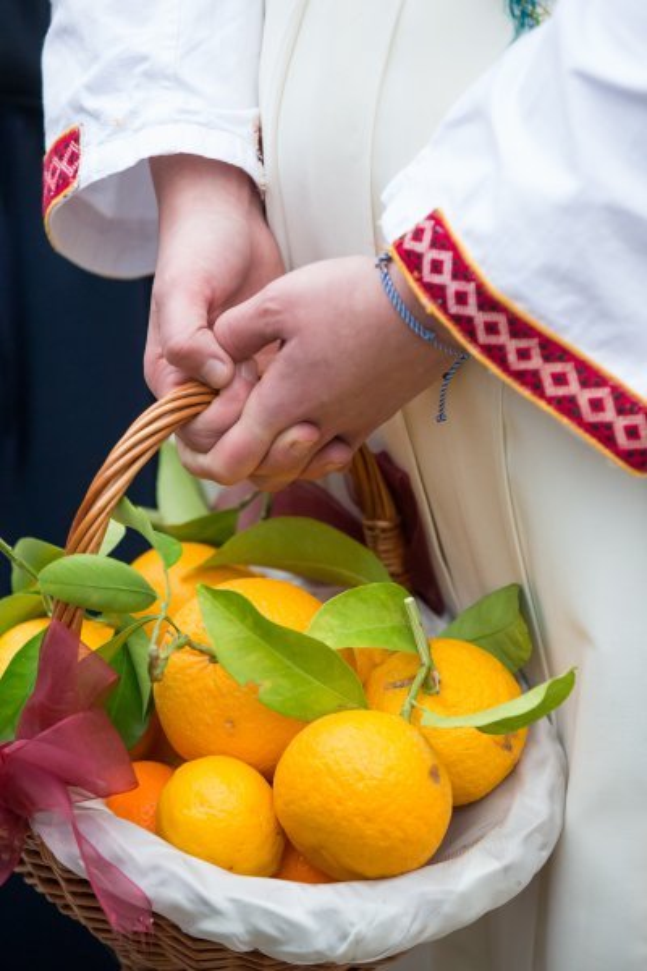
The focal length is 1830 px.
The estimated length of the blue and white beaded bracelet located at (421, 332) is 8 centimetres.
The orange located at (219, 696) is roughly 9 centimetres across.
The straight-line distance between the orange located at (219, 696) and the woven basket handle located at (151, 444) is 13 centimetres.
